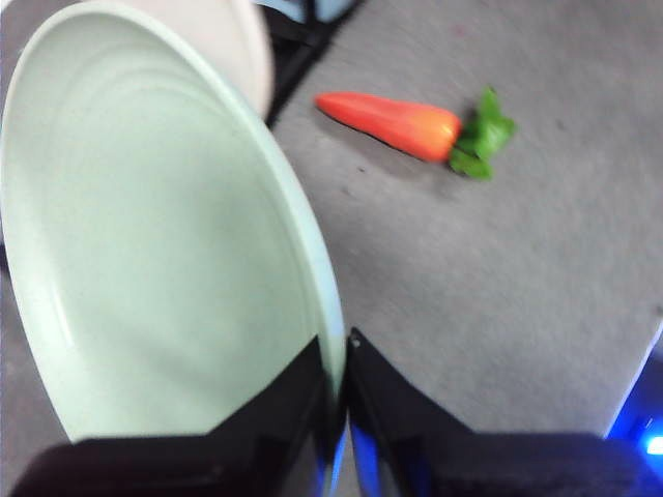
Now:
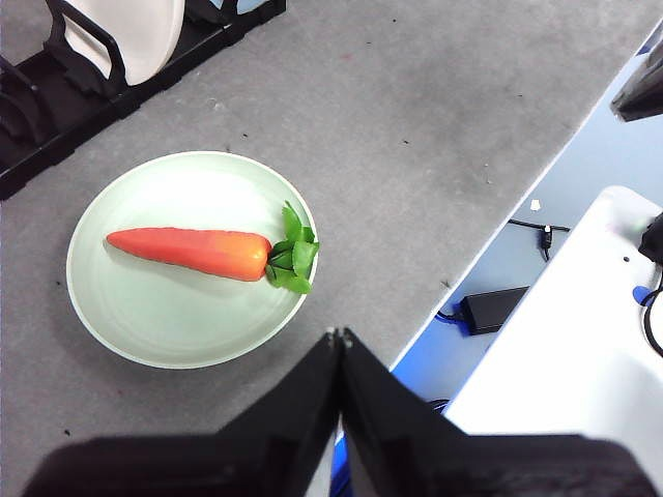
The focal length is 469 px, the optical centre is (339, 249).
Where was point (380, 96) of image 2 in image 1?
[521, 63]
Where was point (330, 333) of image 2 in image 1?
on the gripper
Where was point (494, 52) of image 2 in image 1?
out of view
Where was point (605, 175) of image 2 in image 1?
out of view
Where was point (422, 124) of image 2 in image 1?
[586, 87]
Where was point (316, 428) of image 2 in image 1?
on the gripper
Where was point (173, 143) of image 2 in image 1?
hidden
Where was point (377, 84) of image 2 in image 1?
[513, 46]
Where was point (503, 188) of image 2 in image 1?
out of view
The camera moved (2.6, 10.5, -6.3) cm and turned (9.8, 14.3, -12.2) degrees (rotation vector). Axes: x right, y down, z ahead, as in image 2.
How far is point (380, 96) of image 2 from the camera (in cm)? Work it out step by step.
Same point in image 1: (521, 63)
Lens distortion: small
With the camera's turn undone = (521, 63) rotated by (-9.8, -14.3, 12.2) degrees = (414, 185)
Shift in y = 185 − 96 = 89 px
Pixels from centre = 185 − 249 = -64 px
Depth = (focal length × move down − pixels from centre × move ahead) / shift = (469 × 10.5 − (-64) × (-6.3)) / 89 = (4924.5 − 403.2) / 89 = 4521.3 / 89 = 50.8 cm
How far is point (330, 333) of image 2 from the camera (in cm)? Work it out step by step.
Same point in image 1: it moves with the camera, so can't triangulate
Depth by eye ≈ 12.6 cm
